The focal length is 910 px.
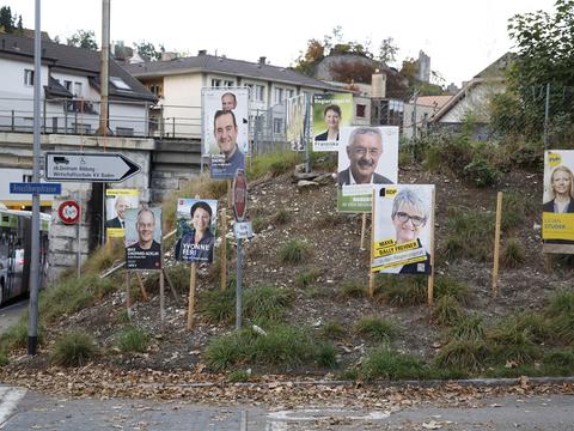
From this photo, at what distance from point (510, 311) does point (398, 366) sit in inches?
117

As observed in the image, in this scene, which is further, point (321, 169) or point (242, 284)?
point (321, 169)

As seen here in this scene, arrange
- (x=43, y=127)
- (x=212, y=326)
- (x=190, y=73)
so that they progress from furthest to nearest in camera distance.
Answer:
(x=190, y=73) > (x=43, y=127) > (x=212, y=326)

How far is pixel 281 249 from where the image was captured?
16459 mm

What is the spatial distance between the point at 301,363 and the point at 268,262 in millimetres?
4289

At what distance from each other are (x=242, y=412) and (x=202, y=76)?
6745 centimetres

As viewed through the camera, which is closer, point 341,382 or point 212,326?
point 341,382

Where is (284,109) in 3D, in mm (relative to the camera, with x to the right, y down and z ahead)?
(-93, -3231, 27934)

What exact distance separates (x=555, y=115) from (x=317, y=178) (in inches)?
214

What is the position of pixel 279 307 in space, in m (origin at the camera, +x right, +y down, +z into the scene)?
(-0.12, 1.40, 13.96)

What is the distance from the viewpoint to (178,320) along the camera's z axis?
14.4 metres

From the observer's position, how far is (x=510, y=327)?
41.8 feet

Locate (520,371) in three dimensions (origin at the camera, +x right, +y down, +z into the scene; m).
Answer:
(2.98, 1.99, 11.76)

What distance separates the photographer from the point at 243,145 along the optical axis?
47.2 ft

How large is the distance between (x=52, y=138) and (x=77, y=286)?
1591 centimetres

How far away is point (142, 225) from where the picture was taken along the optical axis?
14.5 meters

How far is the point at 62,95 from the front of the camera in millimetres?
65258

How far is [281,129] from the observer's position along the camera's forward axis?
28.0 metres

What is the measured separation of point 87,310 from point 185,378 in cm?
457

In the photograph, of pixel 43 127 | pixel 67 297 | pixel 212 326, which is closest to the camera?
pixel 212 326

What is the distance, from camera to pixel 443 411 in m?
10.3

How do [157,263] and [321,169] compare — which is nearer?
[157,263]

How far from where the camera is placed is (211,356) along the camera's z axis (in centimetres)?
1243
